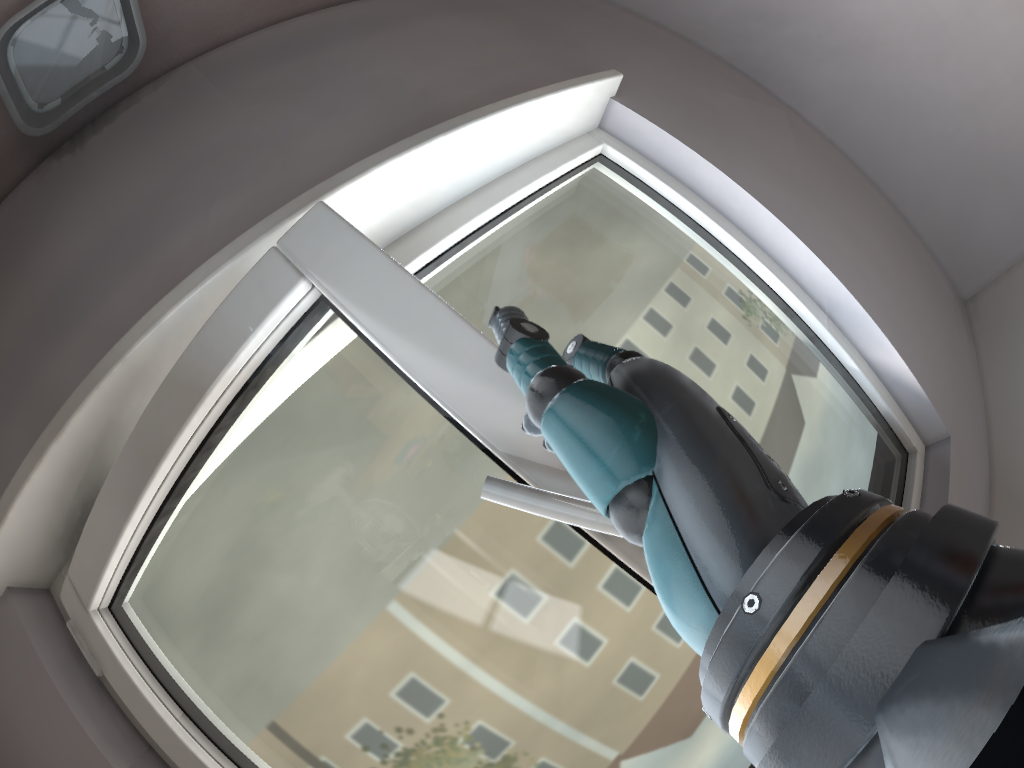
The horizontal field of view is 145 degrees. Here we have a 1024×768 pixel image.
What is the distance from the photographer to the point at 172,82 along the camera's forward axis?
543mm

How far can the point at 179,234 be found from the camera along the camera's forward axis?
390mm

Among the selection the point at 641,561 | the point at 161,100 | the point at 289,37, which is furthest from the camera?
the point at 289,37

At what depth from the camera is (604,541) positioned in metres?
0.272

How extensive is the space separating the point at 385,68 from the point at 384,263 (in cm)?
64.3

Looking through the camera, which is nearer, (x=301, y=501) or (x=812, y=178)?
(x=812, y=178)

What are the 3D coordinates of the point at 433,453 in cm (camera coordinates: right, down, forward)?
(-41.8, 37.0, 210.2)

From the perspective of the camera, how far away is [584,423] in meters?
0.106

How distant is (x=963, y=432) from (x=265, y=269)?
4.981 ft

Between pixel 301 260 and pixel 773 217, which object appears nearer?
pixel 301 260

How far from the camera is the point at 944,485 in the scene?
0.523 m

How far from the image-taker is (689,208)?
0.746 metres

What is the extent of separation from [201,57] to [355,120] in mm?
753

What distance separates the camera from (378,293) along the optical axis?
1.007ft

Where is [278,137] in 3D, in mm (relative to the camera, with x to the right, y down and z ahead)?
(-375, -396, 489)

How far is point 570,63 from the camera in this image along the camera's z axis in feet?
2.512

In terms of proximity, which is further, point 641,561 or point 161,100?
point 161,100

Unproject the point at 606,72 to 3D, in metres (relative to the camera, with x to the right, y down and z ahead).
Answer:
(0.197, -0.649, 0.652)

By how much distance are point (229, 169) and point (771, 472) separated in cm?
70.3

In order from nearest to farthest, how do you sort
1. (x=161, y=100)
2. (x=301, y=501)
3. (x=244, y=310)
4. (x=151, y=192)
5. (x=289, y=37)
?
1. (x=244, y=310)
2. (x=151, y=192)
3. (x=161, y=100)
4. (x=289, y=37)
5. (x=301, y=501)

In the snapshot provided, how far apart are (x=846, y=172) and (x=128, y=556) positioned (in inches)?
82.83

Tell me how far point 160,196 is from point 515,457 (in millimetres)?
656

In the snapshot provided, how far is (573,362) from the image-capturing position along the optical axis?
0.179 metres
